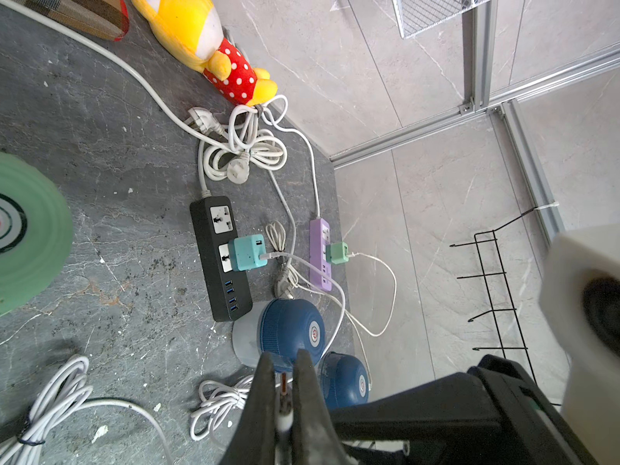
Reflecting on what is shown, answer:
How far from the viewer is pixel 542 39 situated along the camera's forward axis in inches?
22.89

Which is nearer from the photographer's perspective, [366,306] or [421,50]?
[421,50]

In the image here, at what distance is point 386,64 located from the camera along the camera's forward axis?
58.7 centimetres

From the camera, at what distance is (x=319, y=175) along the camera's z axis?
761 millimetres

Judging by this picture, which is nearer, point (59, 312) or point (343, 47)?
point (59, 312)

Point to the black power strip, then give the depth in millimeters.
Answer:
(220, 258), 334 millimeters

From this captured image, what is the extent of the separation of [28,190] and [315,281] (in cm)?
50.5

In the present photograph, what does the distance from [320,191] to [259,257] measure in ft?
1.442

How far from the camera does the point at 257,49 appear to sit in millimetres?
502

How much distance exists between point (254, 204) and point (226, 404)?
0.289 meters

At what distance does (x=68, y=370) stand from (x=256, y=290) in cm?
26.2

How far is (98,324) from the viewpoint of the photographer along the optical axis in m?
0.229

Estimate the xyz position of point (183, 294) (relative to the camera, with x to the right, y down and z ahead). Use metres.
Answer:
(-0.157, 0.072, 0.311)

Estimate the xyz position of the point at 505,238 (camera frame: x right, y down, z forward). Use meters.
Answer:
(0.472, 0.012, 0.685)

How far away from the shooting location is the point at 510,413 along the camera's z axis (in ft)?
0.308

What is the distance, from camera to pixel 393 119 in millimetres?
769

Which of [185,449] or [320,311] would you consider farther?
[320,311]

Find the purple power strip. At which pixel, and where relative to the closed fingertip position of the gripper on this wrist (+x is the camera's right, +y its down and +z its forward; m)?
(320,258), offset (0.030, 0.006, 0.500)

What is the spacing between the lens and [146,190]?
0.290 metres
